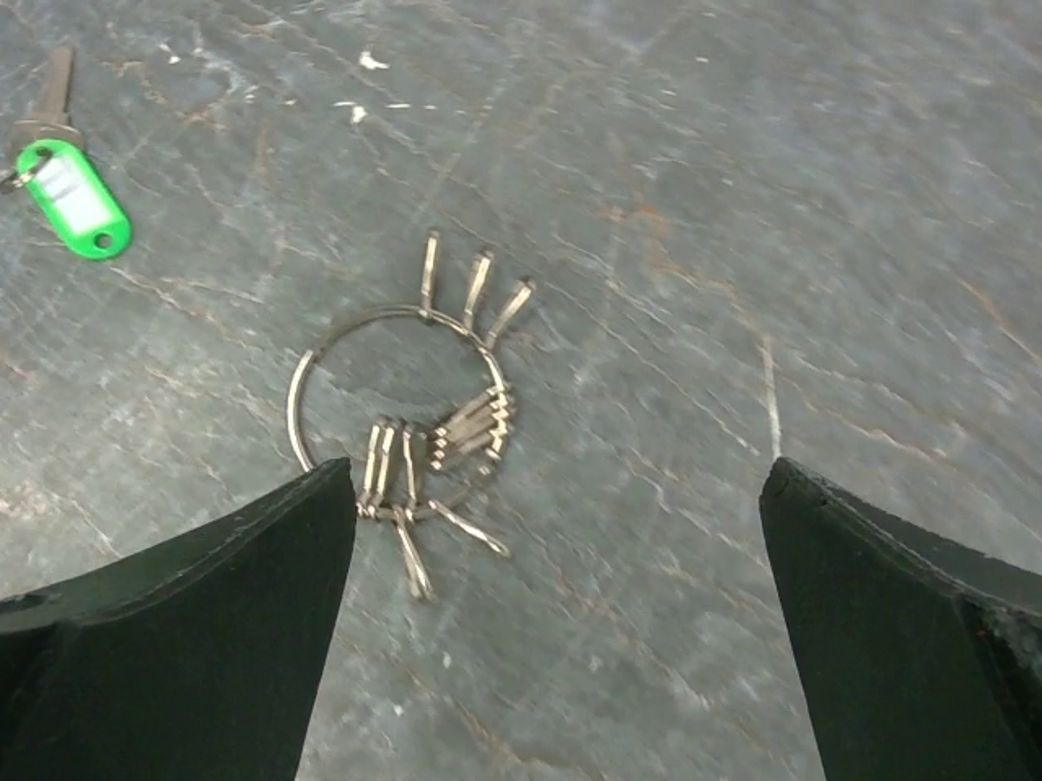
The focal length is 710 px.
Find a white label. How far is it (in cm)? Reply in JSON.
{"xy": [67, 187], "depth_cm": 25.5}
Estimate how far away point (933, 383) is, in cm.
33.7
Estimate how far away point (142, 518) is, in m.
0.246
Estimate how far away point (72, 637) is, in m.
0.063
